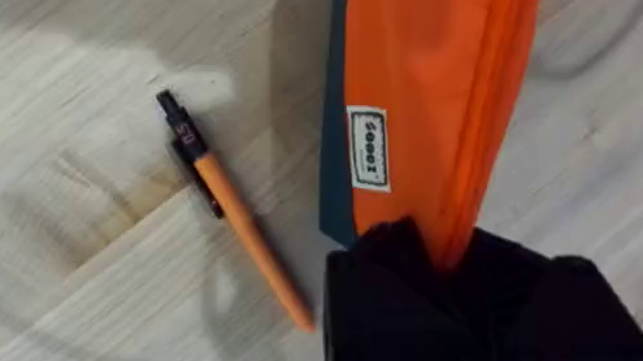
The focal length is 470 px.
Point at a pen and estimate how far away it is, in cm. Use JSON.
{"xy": [192, 146], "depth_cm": 21.7}
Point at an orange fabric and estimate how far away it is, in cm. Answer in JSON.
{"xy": [441, 12], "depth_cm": 16.9}
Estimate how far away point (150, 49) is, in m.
0.212
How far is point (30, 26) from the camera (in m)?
0.198
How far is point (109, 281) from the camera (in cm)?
23.1
